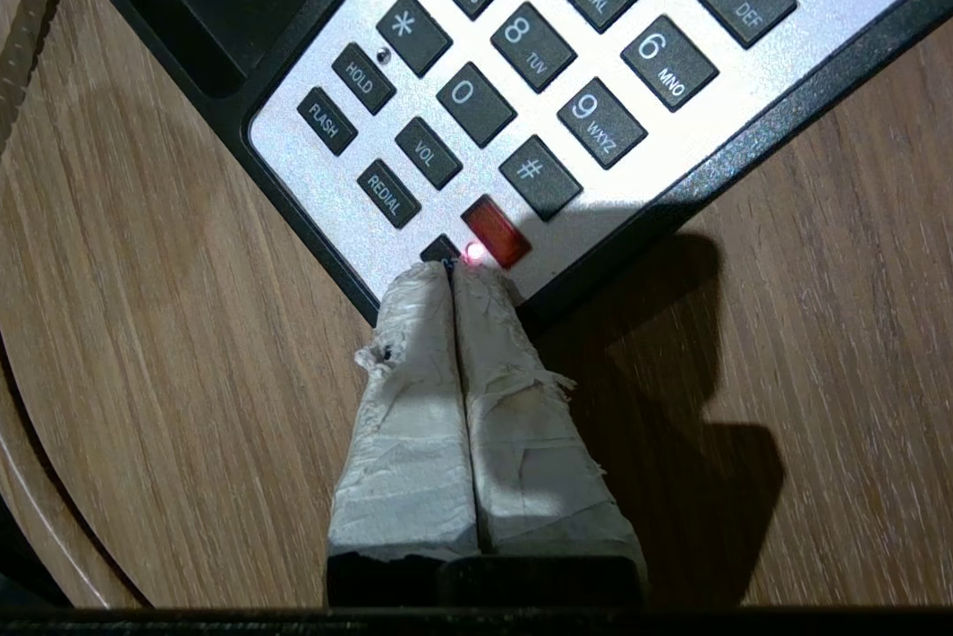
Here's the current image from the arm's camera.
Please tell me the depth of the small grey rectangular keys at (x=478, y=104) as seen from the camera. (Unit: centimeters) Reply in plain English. The small grey rectangular keys at (x=478, y=104) lies at roughly 11.7 cm from the camera.
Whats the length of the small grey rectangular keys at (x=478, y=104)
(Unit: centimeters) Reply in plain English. In real life, the small grey rectangular keys at (x=478, y=104) is about 1.5 cm long.
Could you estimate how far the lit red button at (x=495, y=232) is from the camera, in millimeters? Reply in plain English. The distance from the camera to the lit red button at (x=495, y=232) is 121 mm.
